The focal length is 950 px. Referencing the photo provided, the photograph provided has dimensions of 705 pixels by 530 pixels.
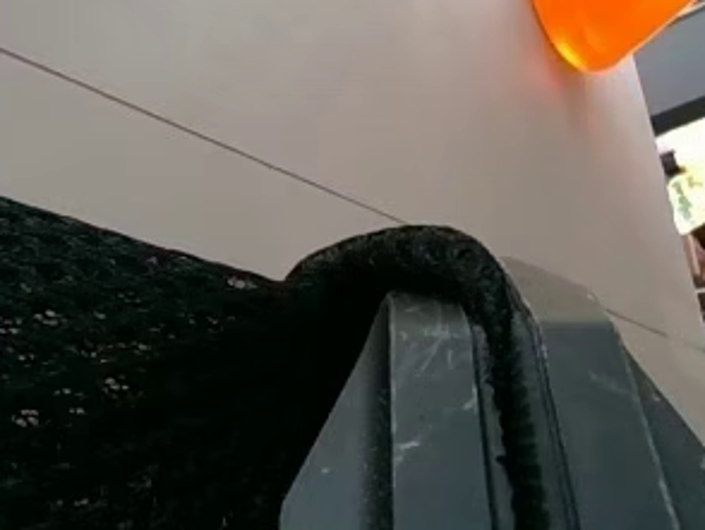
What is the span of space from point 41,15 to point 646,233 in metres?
0.484

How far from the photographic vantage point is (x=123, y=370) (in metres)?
0.095

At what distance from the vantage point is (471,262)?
0.262ft

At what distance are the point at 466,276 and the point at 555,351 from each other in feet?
0.041

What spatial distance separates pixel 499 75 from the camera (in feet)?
1.637

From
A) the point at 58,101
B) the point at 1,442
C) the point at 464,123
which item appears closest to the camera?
the point at 1,442

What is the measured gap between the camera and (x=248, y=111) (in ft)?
0.996

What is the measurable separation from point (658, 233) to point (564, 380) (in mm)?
626

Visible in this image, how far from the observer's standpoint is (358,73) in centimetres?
37.0

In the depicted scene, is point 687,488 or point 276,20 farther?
point 276,20

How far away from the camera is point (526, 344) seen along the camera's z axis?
2.72 inches

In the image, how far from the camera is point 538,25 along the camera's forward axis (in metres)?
0.581

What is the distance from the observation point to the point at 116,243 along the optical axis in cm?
10.8

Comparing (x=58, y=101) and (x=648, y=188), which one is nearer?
(x=58, y=101)

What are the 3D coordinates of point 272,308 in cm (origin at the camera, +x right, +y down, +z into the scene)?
(-0.8, 0.5, 10.1)

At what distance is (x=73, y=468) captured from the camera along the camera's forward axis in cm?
8.8

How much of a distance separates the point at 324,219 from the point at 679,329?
0.392 metres

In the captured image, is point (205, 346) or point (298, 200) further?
point (298, 200)

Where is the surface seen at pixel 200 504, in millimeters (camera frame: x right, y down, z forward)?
(-14, 22, 89)

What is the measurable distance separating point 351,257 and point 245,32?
0.244 m

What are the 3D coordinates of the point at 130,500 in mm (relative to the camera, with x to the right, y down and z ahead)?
(-20, 22, 88)

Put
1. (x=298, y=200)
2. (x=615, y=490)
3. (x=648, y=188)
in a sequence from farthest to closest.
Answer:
(x=648, y=188) → (x=298, y=200) → (x=615, y=490)
